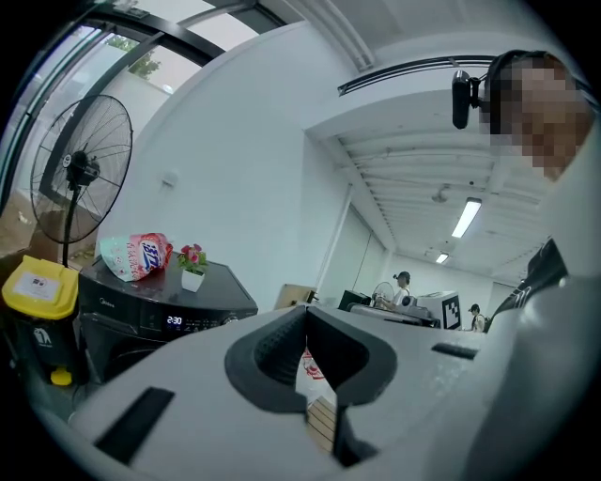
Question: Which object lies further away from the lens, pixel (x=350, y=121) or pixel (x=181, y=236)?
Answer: pixel (x=350, y=121)

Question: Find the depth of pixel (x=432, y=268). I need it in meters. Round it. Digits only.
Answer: 4.1

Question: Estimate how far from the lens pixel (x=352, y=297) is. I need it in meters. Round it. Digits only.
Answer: 2.3

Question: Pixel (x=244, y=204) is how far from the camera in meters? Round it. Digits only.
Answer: 1.1

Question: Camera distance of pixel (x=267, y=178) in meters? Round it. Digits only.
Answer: 1.2

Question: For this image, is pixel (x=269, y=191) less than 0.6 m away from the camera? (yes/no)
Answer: no

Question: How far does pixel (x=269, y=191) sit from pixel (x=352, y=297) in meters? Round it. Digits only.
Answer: 2.2

